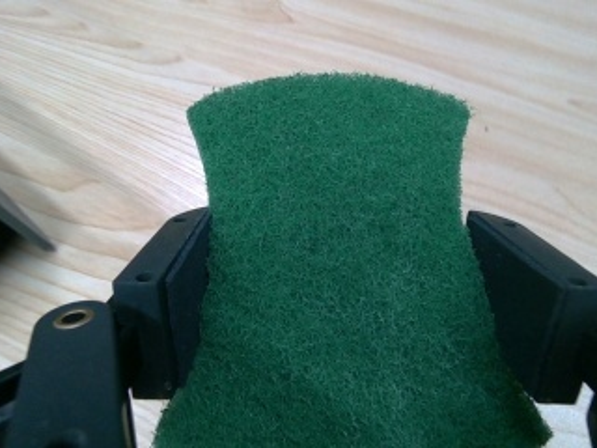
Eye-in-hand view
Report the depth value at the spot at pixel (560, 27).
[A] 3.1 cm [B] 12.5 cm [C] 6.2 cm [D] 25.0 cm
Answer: [D] 25.0 cm
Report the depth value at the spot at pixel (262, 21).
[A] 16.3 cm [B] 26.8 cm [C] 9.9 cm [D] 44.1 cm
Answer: [B] 26.8 cm
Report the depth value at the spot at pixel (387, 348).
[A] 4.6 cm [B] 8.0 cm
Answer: [B] 8.0 cm
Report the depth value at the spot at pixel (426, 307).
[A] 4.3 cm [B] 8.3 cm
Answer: [B] 8.3 cm
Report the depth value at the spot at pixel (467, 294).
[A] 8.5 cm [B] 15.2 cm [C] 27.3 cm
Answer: [A] 8.5 cm
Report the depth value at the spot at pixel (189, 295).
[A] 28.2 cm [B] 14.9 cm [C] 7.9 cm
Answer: [C] 7.9 cm
